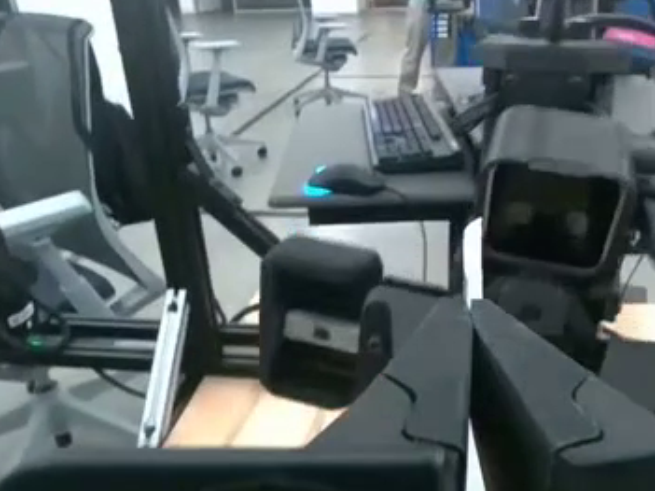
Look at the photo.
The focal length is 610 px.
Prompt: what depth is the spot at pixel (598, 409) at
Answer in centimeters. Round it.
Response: 6 cm, roughly.

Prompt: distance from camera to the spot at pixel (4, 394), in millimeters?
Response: That's 1983 mm.

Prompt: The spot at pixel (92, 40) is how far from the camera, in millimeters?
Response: Estimated at 1442 mm.

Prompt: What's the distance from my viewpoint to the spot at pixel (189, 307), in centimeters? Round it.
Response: Roughly 64 cm.

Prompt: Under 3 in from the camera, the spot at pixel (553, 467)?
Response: yes

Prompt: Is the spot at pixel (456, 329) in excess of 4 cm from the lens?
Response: yes

